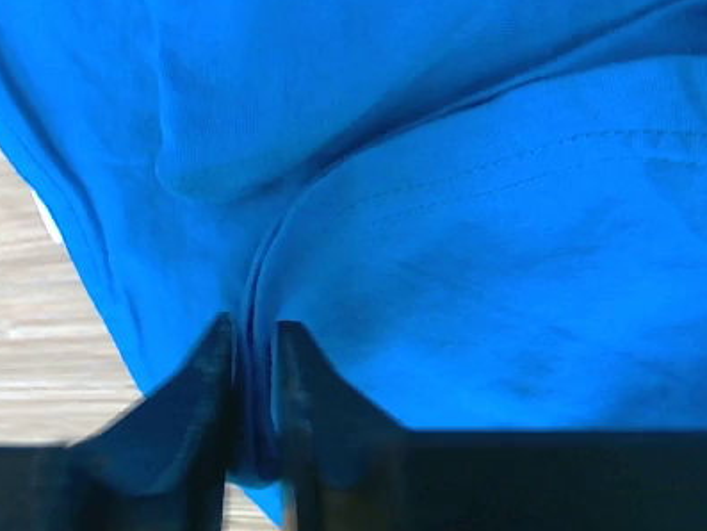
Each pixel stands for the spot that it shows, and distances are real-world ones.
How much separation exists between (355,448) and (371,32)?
0.244 ft

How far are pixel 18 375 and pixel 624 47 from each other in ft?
0.608

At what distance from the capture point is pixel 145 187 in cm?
15.5

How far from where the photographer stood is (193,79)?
0.133 meters

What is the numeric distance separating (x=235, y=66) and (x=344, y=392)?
0.065m

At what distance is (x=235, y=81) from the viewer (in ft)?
0.427

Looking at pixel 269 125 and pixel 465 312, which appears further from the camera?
pixel 465 312

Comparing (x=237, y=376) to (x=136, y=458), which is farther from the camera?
(x=237, y=376)

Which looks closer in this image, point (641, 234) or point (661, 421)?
point (641, 234)

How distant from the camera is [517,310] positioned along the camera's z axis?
151mm

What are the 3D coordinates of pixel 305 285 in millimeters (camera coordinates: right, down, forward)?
(-11, 4, 152)

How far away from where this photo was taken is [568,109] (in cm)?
12.6

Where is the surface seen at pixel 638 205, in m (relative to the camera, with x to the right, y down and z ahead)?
(0.051, -0.011, 0.133)

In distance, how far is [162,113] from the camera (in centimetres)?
13.4

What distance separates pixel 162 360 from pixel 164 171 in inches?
2.38

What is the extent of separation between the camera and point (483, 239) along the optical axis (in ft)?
0.471

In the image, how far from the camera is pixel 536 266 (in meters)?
0.145

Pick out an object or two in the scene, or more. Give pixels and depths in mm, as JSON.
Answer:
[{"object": "blue cloth", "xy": [451, 88], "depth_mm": 131}]
